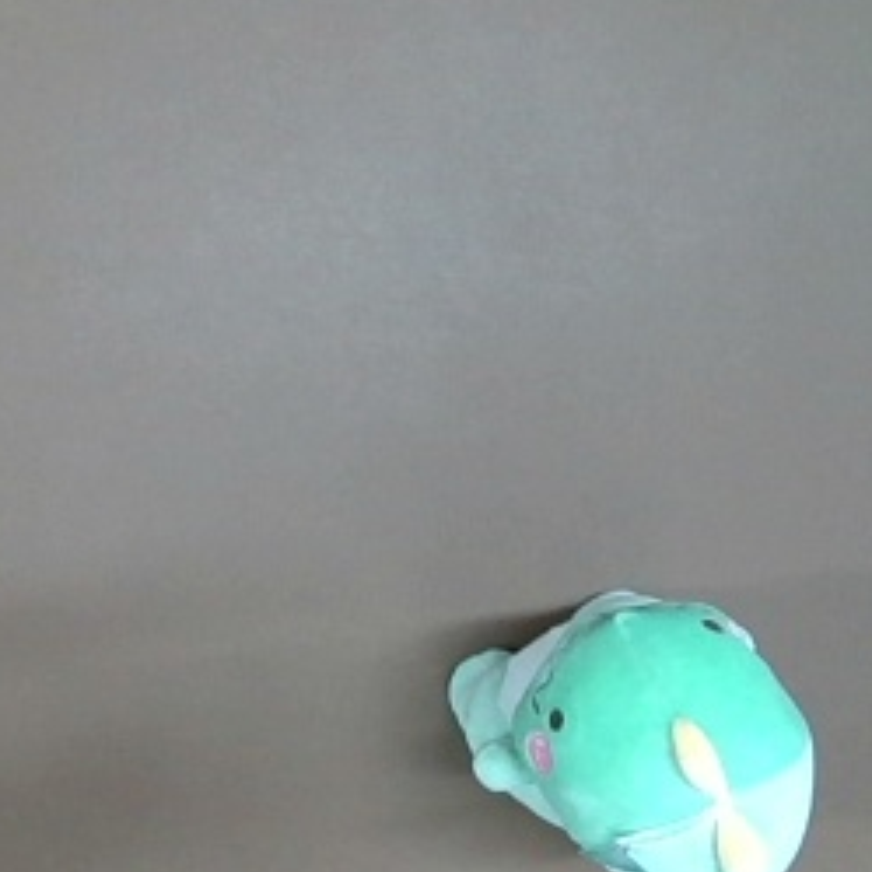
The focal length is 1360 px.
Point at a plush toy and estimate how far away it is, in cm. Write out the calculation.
Location: (642, 726)
Endpoints: (578, 842), (726, 613)
Span in pixels = √((726 - 578)² + (842 - 613)²) = 273 px
True span ≈ 10.0 cm
Depth = focal length · true span / span in pixels = 1360 · 10.0 / 273 = 49.8 cm
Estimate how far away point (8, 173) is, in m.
0.613
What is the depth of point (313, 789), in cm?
65.2
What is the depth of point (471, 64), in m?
0.611
